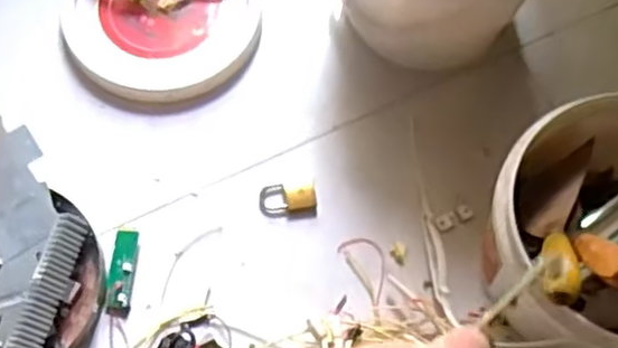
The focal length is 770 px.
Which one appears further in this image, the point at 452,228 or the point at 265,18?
the point at 265,18

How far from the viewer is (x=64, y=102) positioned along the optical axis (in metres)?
0.825

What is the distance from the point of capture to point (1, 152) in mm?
788

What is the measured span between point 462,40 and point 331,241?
0.244m

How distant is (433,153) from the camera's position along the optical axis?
0.832 metres

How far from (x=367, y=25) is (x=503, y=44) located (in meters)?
0.164

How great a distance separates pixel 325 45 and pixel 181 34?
0.536 feet

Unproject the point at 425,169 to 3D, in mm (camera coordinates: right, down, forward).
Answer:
(124, -4, 827)

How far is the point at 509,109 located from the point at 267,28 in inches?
11.24

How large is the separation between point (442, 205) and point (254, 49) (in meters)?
0.275

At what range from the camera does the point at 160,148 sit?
82.8cm

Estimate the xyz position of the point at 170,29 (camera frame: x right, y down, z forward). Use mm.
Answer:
(-158, -164, 882)

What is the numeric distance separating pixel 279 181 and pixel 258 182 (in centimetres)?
2.3

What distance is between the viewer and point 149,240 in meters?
0.788

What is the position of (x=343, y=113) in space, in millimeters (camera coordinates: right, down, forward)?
(37, -66, 850)

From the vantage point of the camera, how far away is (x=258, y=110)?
854 mm

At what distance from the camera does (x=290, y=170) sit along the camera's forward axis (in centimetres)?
82.6

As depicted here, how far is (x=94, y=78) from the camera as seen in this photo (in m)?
0.849

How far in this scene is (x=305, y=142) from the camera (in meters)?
0.840
